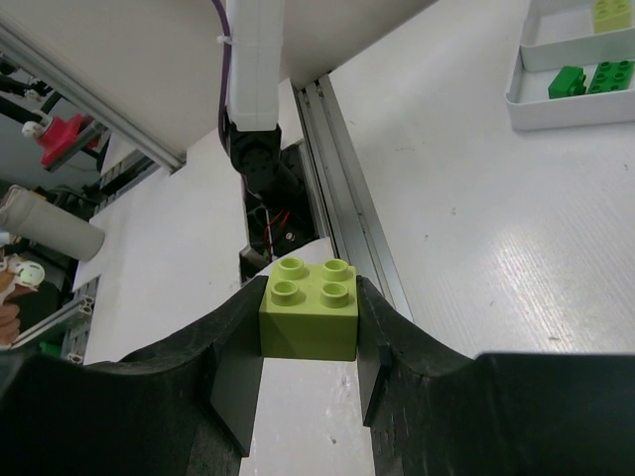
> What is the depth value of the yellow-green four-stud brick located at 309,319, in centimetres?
11.6
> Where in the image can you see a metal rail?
342,169
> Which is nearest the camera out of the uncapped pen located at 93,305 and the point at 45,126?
no uncapped pen in view
